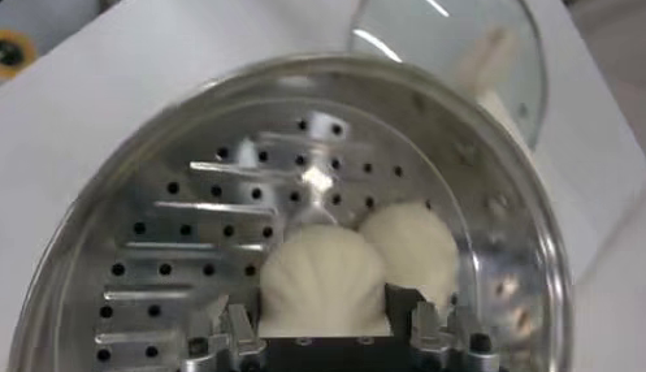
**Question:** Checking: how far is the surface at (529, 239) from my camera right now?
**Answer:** 0.279 metres.

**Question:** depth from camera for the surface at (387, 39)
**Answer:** 0.481 metres.

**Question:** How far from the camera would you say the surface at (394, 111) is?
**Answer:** 0.277 metres.

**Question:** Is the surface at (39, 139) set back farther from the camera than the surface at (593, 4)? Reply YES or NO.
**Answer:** NO.

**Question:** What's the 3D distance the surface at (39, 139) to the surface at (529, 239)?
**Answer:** 0.377 metres.

